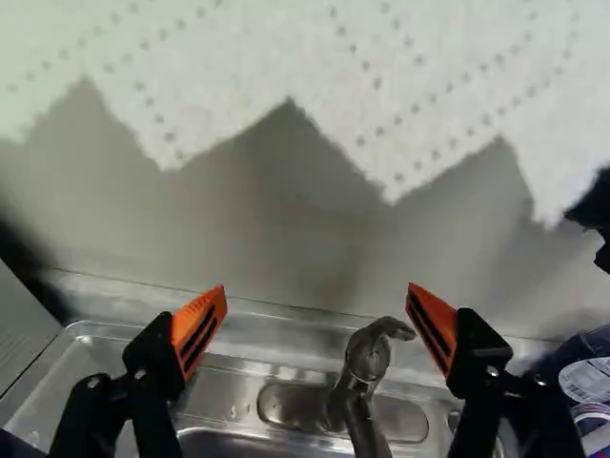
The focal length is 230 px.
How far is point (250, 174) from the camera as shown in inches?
9.93

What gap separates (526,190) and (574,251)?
0.130 m

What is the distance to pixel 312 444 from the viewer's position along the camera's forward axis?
32.0cm

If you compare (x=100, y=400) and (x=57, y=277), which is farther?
(x=57, y=277)

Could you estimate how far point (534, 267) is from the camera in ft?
0.974

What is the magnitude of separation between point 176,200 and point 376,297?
310 millimetres

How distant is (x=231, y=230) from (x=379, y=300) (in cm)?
24.6

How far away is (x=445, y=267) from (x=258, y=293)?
0.926 ft

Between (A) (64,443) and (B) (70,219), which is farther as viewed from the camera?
(B) (70,219)

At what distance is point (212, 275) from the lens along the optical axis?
360 millimetres

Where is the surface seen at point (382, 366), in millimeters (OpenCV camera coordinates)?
(72, 133, 237)

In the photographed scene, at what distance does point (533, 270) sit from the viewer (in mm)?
300

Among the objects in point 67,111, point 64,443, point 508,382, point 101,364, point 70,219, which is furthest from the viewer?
point 101,364

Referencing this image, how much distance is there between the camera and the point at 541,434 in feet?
0.264

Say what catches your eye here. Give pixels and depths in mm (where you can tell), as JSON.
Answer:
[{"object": "faucet", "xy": [367, 367], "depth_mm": 240}, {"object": "white paper towel", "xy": [315, 72]}]

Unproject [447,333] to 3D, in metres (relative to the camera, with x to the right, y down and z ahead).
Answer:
(0.073, 0.052, 0.124)

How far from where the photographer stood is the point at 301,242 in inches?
11.96

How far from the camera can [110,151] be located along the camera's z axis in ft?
0.823
